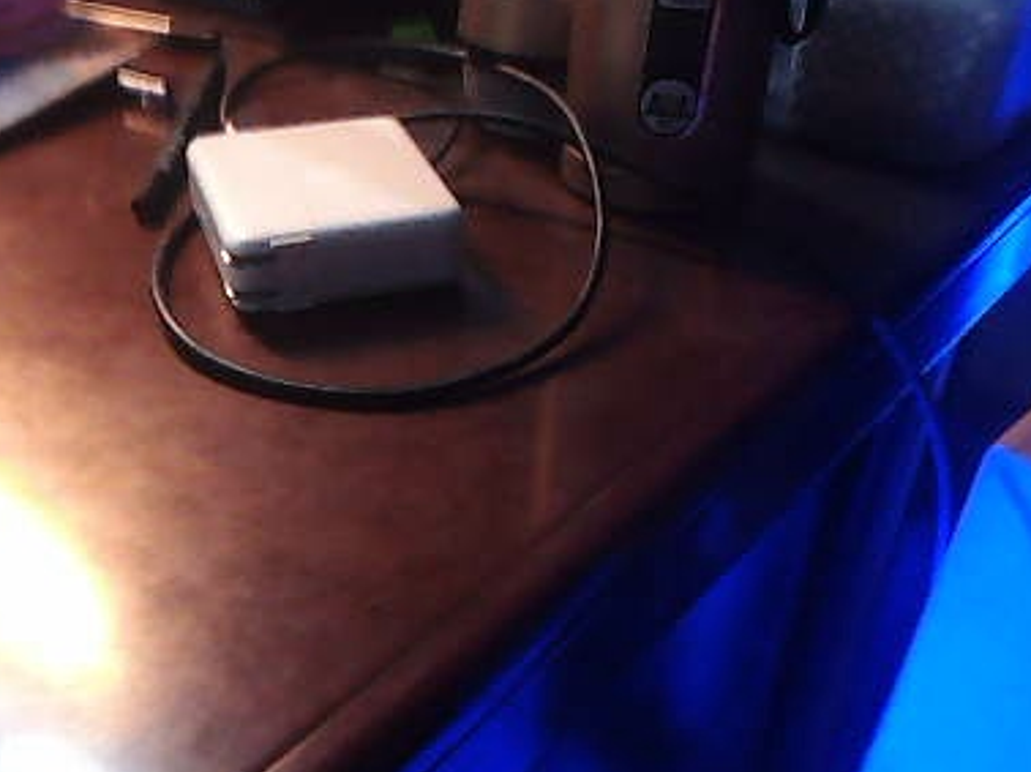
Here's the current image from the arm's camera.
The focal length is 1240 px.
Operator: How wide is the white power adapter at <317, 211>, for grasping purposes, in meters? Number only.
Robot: 0.082
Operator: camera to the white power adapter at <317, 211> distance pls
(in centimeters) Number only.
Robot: 40.0
